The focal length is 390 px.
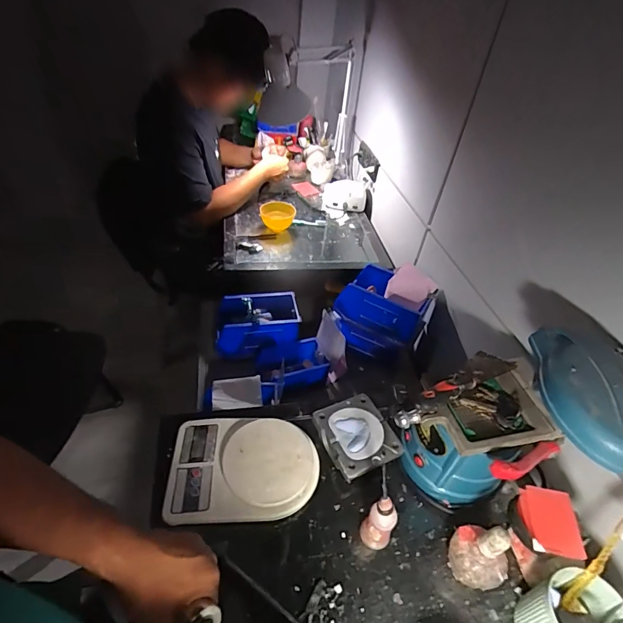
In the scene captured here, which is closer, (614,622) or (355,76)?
(614,622)

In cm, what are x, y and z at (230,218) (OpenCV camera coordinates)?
(-26.7, -30.7, 127.8)

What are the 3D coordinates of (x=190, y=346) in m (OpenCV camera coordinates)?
(-0.559, 0.159, 1.786)

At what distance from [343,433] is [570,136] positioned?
2.605 ft

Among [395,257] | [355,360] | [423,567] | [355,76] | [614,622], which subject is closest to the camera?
[614,622]

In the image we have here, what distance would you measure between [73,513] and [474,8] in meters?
1.488

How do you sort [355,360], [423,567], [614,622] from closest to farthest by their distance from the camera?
[614,622]
[423,567]
[355,360]

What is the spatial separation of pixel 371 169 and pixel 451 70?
0.404m

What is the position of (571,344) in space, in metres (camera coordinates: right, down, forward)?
(0.349, 0.044, 0.520)

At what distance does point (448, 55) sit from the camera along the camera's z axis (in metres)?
1.234

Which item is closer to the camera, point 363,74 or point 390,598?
point 390,598

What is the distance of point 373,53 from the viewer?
3.961 ft

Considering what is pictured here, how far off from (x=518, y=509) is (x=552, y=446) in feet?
0.388

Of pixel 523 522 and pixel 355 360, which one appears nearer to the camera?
pixel 523 522

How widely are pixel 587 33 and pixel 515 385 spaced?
2.124 ft

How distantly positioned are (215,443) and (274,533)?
6.56 inches

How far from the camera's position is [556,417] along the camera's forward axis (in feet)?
1.511

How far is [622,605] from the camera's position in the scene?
18.22 inches

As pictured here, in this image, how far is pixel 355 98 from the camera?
133.1 centimetres

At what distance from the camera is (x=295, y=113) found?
3.657ft

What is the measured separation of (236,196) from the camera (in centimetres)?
122.0

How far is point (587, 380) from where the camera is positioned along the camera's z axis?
1.519 ft

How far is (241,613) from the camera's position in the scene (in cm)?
49.5
